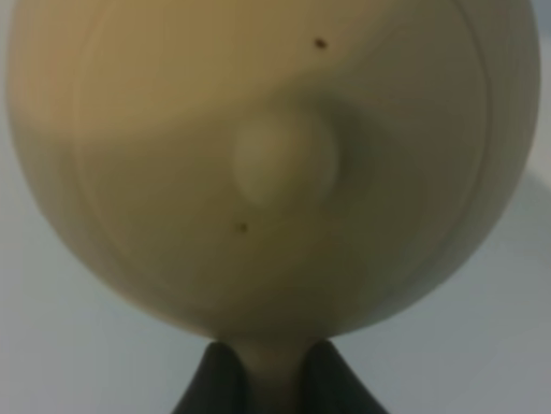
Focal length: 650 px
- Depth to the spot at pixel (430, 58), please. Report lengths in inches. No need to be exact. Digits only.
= 4
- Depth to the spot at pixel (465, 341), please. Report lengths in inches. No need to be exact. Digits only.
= 11
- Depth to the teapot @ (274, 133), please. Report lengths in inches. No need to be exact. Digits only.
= 3
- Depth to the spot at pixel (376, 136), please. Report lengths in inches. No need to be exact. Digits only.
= 4
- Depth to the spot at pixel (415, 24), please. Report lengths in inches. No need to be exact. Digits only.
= 3
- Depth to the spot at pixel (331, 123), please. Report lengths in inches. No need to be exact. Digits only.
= 4
